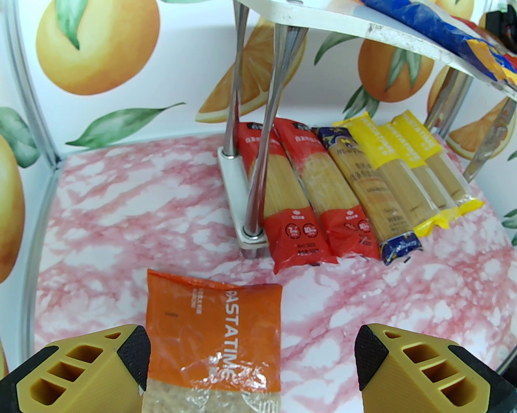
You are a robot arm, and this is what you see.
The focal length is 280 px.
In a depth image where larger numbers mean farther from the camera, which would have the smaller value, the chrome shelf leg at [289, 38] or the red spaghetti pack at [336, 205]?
the chrome shelf leg
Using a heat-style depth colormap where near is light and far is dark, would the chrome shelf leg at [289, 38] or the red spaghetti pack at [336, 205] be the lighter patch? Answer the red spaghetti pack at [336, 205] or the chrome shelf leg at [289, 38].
the chrome shelf leg
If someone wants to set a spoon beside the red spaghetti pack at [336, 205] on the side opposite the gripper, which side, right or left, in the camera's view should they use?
right
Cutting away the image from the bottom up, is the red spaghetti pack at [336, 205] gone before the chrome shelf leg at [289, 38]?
yes
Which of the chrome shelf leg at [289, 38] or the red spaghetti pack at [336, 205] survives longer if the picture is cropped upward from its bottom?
the chrome shelf leg
